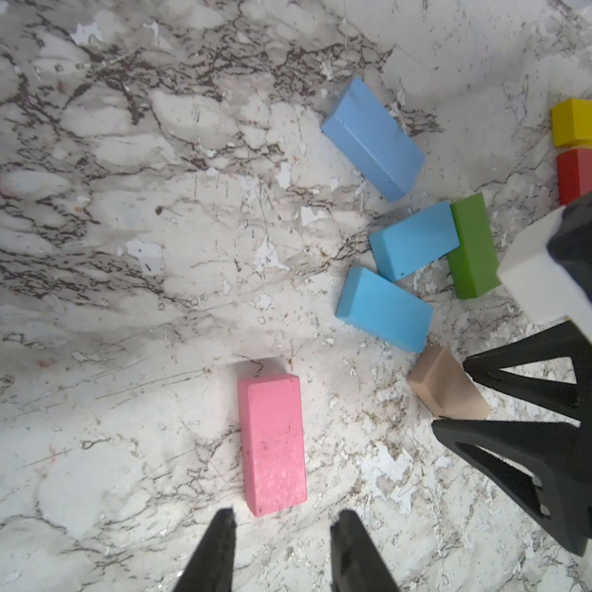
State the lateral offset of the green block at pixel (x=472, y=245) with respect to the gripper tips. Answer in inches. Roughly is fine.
5 inches right to line up with the green block at pixel (x=472, y=245).
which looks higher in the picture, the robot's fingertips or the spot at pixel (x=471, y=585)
In the picture, the robot's fingertips appear higher than the spot at pixel (x=471, y=585).
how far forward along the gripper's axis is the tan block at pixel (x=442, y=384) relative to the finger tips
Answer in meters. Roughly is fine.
Looks like 0.12 meters.
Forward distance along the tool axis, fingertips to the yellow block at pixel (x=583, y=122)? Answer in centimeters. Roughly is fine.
The yellow block at pixel (x=583, y=122): 26 centimeters.
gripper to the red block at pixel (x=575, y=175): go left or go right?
Going by the photo, right.
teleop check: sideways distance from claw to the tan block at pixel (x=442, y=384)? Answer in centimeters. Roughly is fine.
Best guess: 10 centimeters right.
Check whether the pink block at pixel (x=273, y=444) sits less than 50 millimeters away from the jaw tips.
No
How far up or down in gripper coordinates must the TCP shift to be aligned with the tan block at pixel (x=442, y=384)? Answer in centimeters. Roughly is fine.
In the gripper's own frame, the vertical correction needed to align with the tan block at pixel (x=442, y=384) is 4 centimeters down.
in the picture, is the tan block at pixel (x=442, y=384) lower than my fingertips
No.
